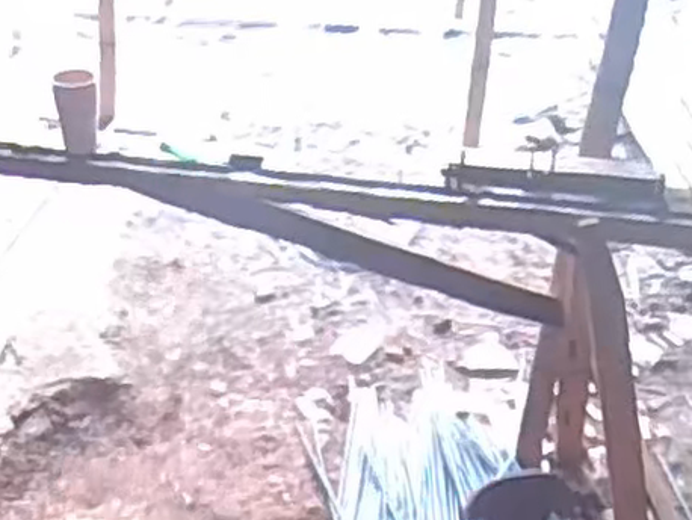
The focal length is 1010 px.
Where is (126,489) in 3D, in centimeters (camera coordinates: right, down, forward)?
(-51.1, 53.2, 232.5)

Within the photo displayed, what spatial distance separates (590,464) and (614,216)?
94.5 centimetres

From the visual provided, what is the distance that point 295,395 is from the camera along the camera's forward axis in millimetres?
2708

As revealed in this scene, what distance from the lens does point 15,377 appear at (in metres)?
2.562

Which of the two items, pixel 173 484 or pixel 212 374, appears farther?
pixel 212 374

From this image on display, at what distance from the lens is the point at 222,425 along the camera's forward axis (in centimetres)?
257.3

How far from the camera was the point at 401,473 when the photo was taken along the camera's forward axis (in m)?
2.439

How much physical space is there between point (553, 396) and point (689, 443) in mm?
578

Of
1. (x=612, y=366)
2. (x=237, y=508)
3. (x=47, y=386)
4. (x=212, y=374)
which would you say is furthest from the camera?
(x=212, y=374)

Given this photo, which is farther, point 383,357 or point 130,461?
point 383,357

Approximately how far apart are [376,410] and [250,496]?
477 millimetres

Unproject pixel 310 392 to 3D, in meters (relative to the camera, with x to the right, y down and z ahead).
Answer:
(-0.096, 0.356, 2.718)

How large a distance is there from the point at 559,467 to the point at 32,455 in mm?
1244

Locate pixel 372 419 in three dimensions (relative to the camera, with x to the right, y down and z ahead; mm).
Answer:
(68, 412, 2618)

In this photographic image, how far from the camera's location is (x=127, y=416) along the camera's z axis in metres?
2.570

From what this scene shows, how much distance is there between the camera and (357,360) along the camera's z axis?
2872 millimetres

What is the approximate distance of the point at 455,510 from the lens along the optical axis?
7.637ft

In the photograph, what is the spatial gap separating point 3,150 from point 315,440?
1.101 meters

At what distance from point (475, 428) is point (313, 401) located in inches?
16.89

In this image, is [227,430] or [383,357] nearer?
[227,430]

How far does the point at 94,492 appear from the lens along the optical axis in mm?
2305

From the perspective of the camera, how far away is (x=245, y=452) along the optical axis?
2.430 meters

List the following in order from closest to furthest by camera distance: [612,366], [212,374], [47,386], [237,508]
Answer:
[612,366] < [237,508] < [47,386] < [212,374]
